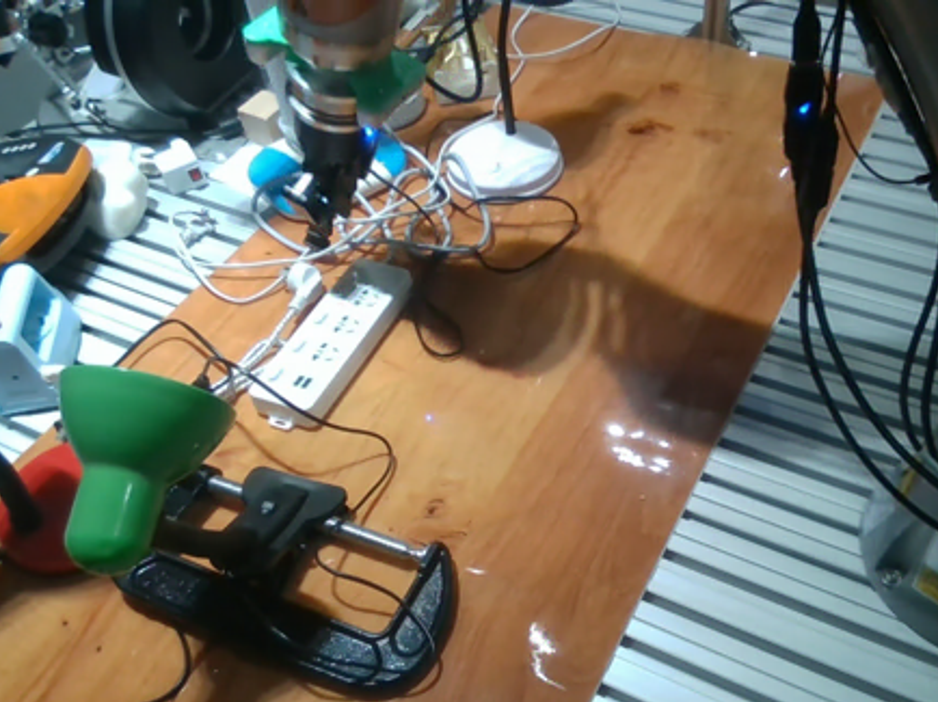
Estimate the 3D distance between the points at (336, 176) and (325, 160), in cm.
3.5
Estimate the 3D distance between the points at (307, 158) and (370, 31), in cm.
18.0
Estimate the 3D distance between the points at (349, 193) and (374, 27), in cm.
27.1
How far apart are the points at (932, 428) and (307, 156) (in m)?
0.611
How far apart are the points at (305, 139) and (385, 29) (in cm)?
16.1
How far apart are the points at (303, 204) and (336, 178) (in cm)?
4.5
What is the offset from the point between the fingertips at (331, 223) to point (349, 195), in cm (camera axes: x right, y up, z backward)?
2.3, 2.7, 1.8
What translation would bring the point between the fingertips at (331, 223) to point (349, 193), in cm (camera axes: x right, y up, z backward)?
2.3, 2.9, 1.9
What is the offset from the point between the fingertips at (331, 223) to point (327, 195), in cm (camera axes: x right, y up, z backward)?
1.2, 1.6, 7.1
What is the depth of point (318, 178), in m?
0.958
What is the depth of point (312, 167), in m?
0.953
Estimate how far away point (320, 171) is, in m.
0.955
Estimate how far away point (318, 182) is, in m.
0.963
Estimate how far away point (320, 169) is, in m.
0.953
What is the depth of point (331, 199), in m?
0.995
